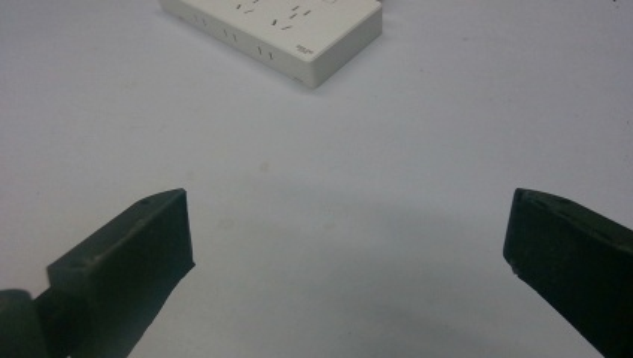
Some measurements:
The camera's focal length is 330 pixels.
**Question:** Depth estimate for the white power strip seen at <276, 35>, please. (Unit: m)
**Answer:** The camera is 0.24 meters from the white power strip seen at <276, 35>.

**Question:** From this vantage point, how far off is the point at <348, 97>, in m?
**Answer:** Depth: 0.23 meters.

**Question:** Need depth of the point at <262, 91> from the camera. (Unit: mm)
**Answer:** Depth: 244 millimeters.

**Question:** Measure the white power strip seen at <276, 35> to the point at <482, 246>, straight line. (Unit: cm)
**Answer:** 20 centimeters

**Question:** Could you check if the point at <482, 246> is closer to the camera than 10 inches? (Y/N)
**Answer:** Y

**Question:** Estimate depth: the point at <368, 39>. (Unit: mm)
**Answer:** 254 millimeters or so.

